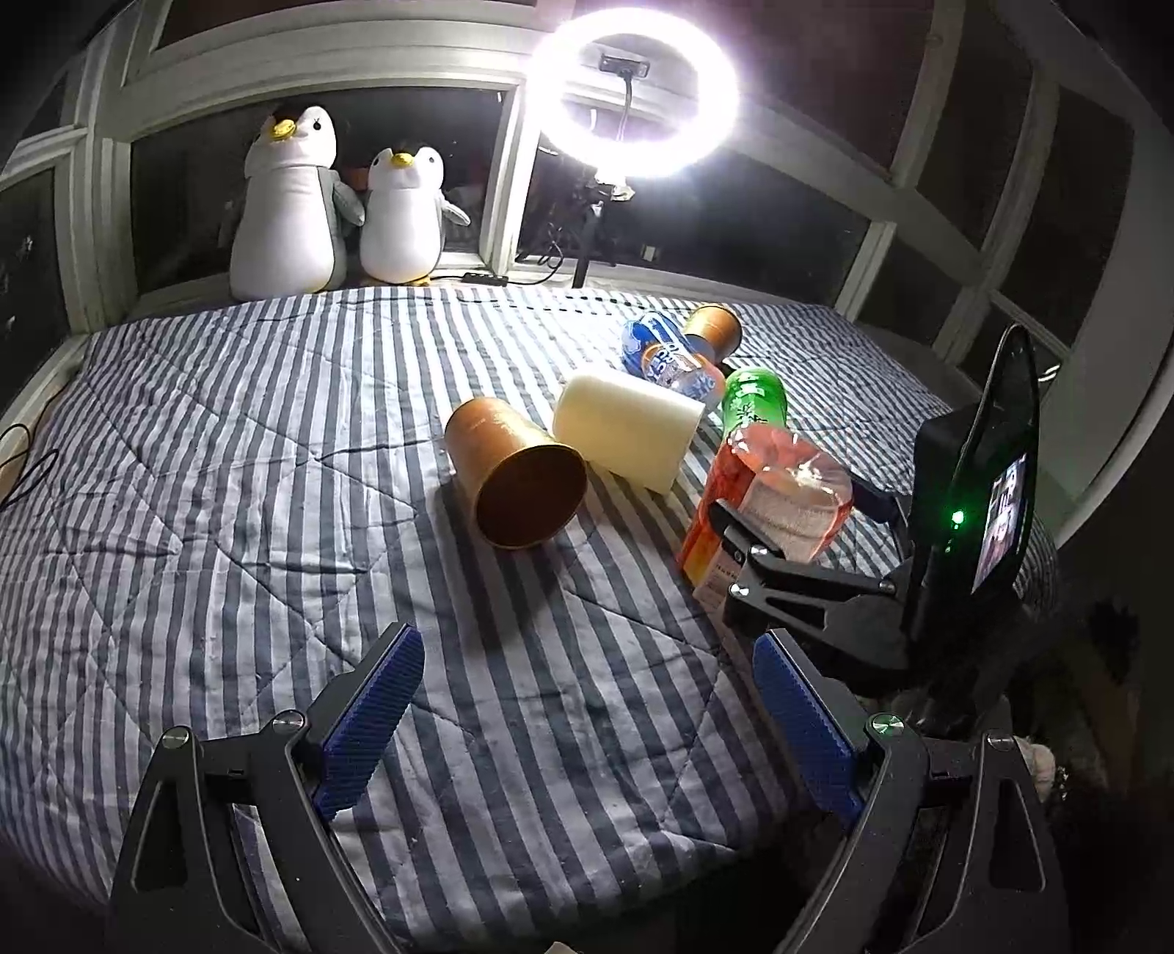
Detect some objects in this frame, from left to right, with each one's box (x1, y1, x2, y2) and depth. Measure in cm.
1. penguin plush toy: [229, 106, 365, 300]; 40.7 cm
2. penguin plush toy: [360, 146, 470, 284]; 49.6 cm
3. brown paper cup: [445, 397, 587, 550]; 28.6 cm
4. white cylinder: [553, 366, 704, 495]; 30.1 cm
5. plastic bottle: [641, 342, 726, 412]; 39.3 cm
6. brown paper cup: [684, 305, 742, 365]; 48.1 cm
7. green can: [722, 368, 787, 435]; 38.0 cm

